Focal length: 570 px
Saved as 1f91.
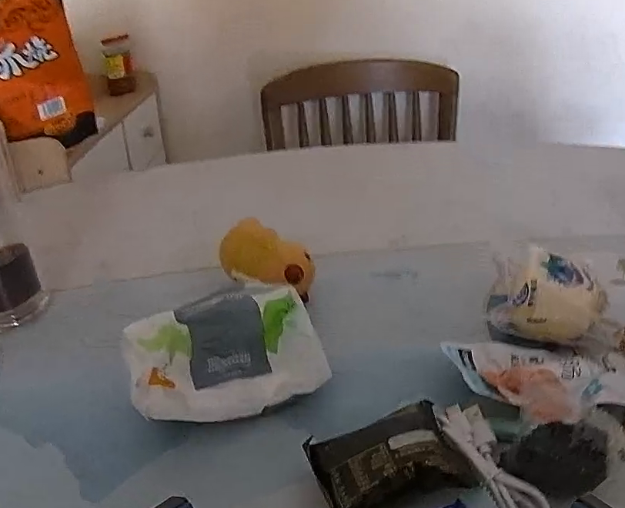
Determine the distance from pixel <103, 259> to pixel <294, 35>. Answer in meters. 0.91 m
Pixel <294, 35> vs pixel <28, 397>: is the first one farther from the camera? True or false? True
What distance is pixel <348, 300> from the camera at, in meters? 0.40 m from the camera.
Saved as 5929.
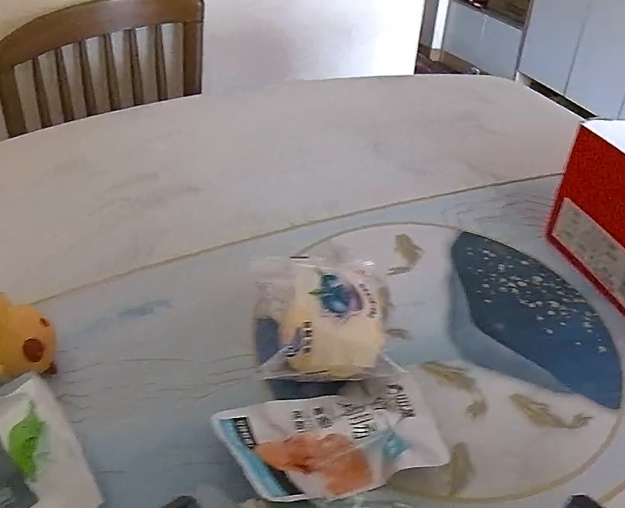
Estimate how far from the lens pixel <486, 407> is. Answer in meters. Looks like 0.31 m.
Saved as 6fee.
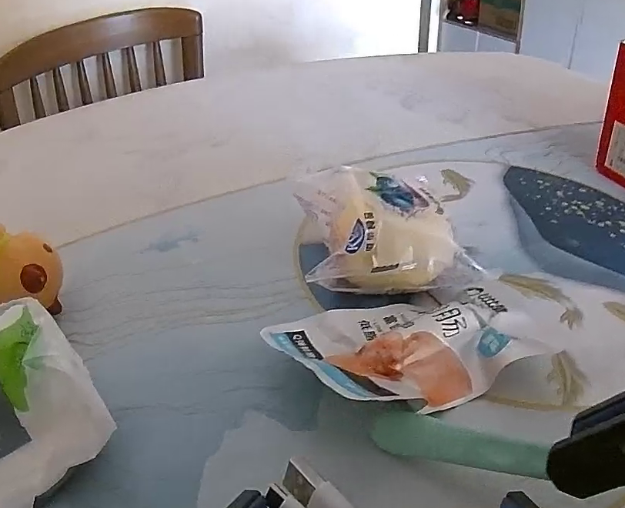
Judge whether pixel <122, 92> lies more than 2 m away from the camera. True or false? False
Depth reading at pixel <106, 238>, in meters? Looks like 0.33 m.
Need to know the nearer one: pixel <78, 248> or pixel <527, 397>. The closer one is pixel <527, 397>.
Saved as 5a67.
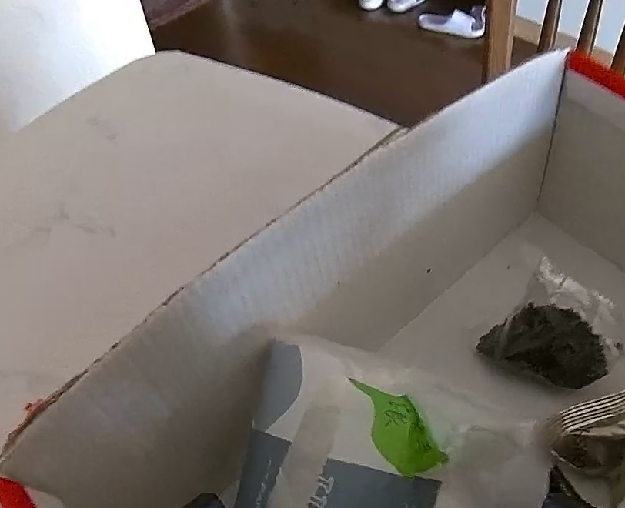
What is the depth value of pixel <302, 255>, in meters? Looks like 0.19 m.
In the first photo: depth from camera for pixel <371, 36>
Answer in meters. Looks like 1.26 m.
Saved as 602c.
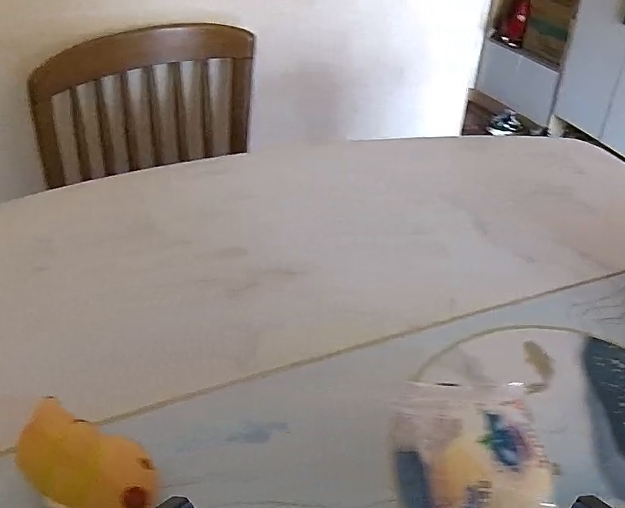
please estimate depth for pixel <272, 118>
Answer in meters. It's 1.26 m away.
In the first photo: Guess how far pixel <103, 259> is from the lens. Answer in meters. I'd say 0.51 m.
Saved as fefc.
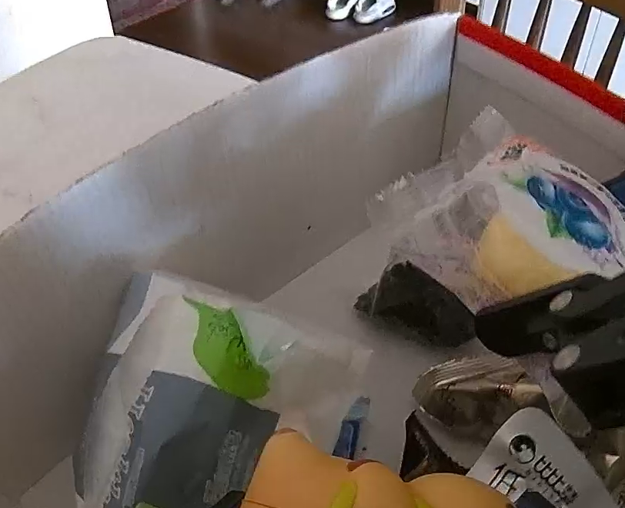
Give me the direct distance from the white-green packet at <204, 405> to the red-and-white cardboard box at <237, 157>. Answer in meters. It comes to 0.09 m.
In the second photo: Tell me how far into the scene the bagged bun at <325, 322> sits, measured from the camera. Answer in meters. Depth: 0.30 m.
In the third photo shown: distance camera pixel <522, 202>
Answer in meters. About 0.36 m.
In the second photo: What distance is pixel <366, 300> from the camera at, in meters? The depth is 0.33 m.
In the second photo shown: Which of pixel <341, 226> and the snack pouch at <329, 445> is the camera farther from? It's pixel <341, 226>.
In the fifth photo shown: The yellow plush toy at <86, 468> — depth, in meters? It's 0.22 m away.
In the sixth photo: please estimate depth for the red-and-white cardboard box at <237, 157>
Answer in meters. 0.21 m or so.
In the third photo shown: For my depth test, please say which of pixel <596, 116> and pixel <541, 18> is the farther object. Pixel <541, 18> is further away.
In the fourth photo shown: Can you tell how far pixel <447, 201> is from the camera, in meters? I'd estimate 0.23 m.
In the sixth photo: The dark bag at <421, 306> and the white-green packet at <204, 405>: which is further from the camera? The dark bag.
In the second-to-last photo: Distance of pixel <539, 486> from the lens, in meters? Pixel <539, 486> sits about 0.23 m away.
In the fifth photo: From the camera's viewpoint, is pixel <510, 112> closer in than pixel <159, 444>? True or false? False
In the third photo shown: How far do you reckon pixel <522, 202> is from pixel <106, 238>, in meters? Looks like 0.26 m.
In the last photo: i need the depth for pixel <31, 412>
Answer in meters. About 0.19 m.
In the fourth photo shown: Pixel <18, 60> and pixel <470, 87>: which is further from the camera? Pixel <470, 87>, it's more distant.
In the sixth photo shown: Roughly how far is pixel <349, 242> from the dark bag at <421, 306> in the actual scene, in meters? It comes to 0.07 m.
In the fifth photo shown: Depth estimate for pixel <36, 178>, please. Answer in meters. 1.09 m.
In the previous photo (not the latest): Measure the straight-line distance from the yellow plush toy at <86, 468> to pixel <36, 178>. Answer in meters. Just about 1.03 m.
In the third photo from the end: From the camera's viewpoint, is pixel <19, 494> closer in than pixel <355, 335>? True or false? True
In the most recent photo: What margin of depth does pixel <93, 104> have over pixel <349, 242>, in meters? by 0.12 m
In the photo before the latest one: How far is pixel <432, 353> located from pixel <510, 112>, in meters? The distance is about 2.83 m.
